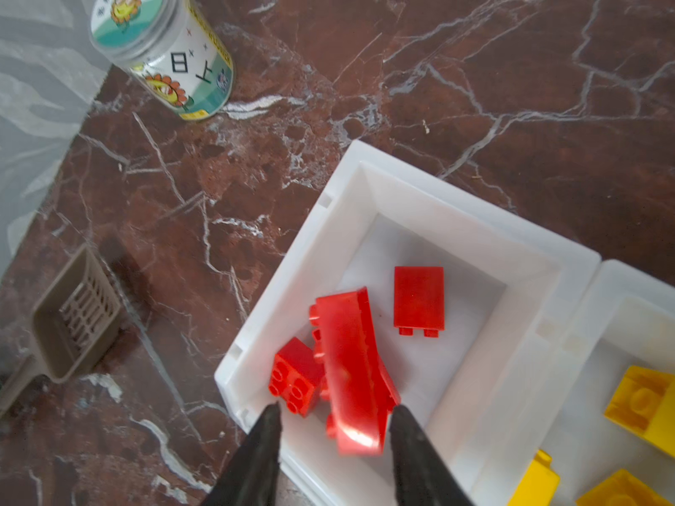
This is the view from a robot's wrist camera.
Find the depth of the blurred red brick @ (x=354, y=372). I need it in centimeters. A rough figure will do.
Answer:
15
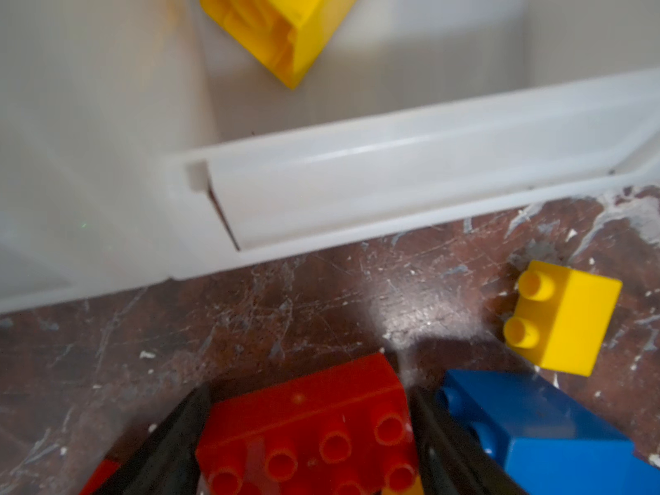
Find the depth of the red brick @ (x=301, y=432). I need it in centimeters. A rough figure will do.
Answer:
8
